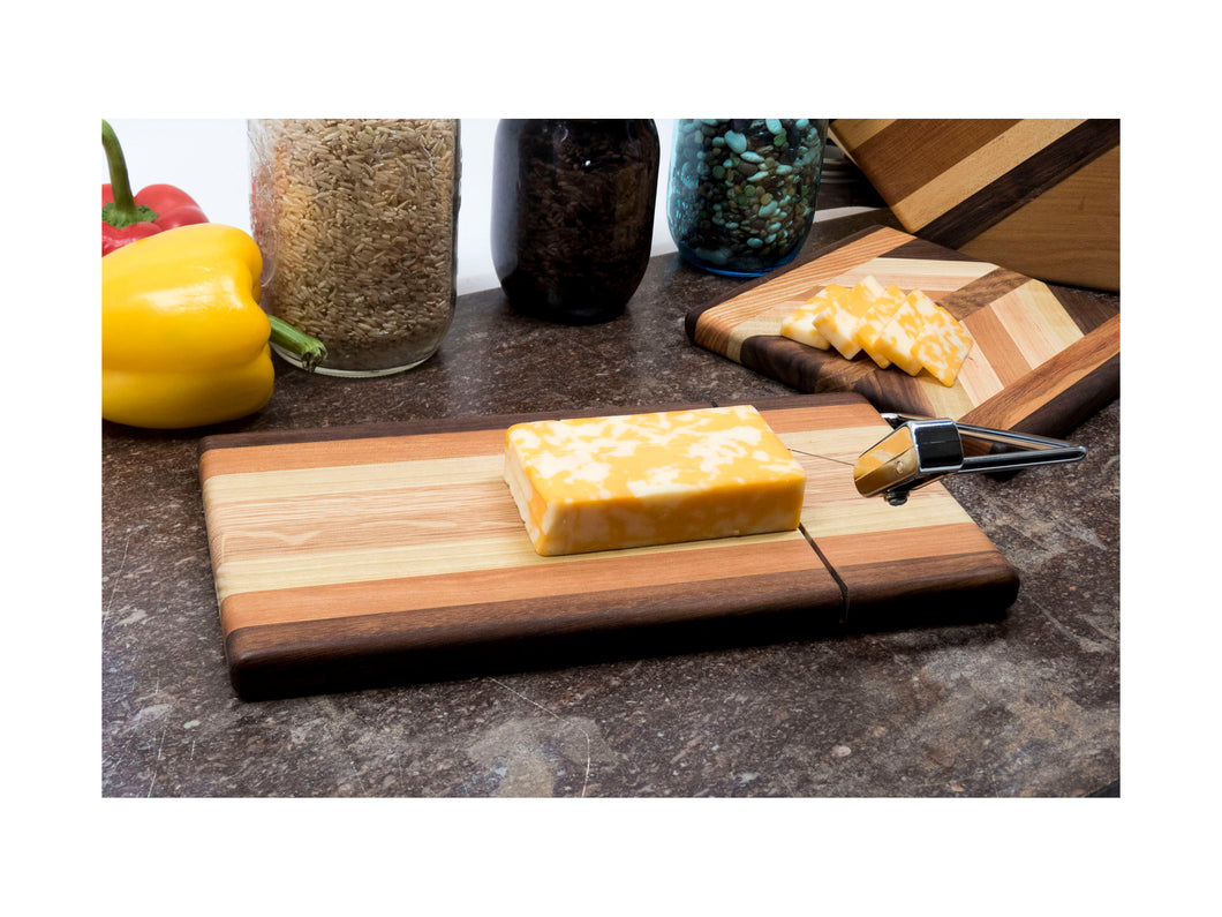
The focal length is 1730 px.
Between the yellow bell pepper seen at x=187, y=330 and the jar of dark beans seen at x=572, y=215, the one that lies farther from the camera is the jar of dark beans.
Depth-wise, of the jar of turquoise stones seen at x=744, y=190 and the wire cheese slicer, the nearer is the wire cheese slicer.
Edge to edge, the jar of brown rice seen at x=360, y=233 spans 93 mm.
